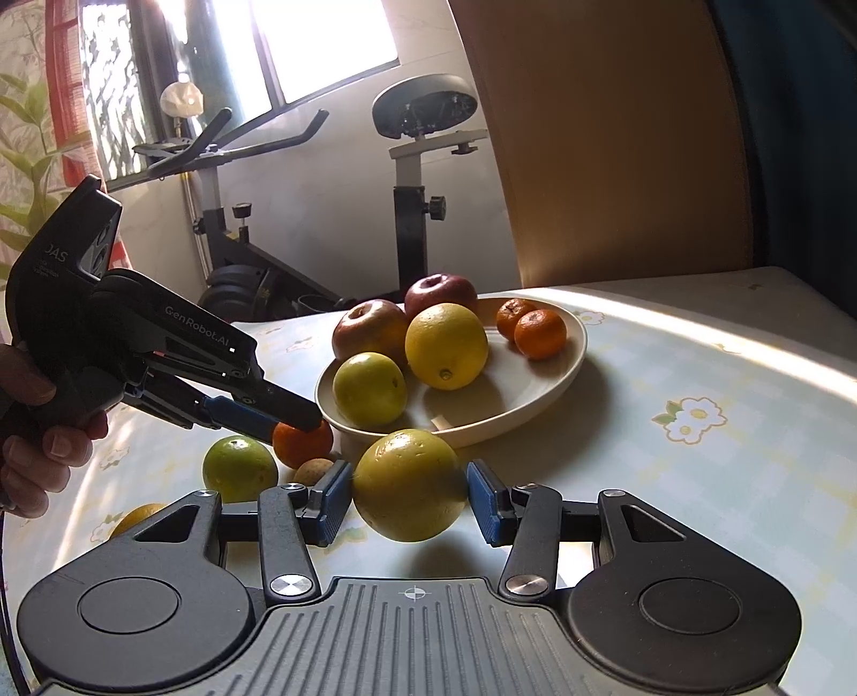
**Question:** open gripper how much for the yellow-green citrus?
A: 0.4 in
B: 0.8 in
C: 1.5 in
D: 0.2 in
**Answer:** C

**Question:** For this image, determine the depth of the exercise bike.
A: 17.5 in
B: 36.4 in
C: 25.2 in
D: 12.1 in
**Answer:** B

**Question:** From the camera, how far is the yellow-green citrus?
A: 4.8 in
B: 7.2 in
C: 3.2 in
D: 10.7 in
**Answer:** A

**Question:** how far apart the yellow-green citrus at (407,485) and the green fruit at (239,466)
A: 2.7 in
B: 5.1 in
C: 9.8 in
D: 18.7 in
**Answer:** B

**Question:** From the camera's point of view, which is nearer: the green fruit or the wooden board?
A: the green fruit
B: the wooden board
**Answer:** A

